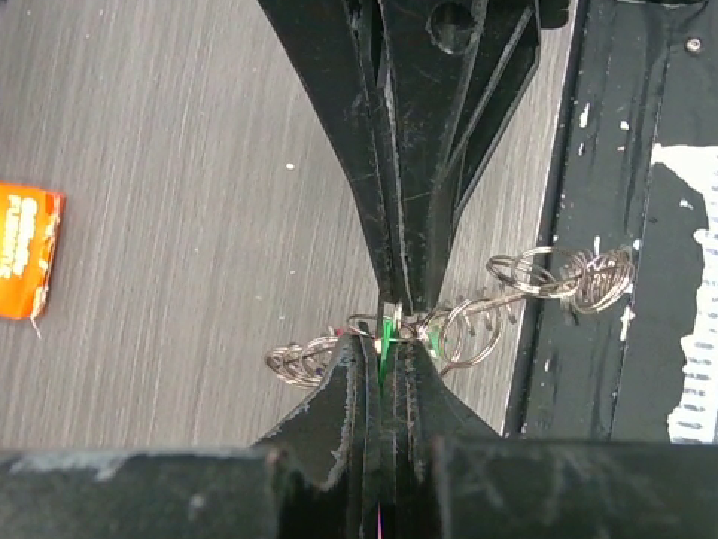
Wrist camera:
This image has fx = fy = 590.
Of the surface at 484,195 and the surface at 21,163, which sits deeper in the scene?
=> the surface at 21,163
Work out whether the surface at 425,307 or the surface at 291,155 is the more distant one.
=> the surface at 291,155
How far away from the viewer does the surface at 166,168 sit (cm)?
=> roughly 46.6 centimetres
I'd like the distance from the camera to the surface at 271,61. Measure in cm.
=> roughly 45.7 centimetres
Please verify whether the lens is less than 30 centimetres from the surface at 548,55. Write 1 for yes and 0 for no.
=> 0
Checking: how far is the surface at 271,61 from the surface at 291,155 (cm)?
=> roughly 7.6 centimetres
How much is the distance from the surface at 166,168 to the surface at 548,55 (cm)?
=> roughly 30.3 centimetres
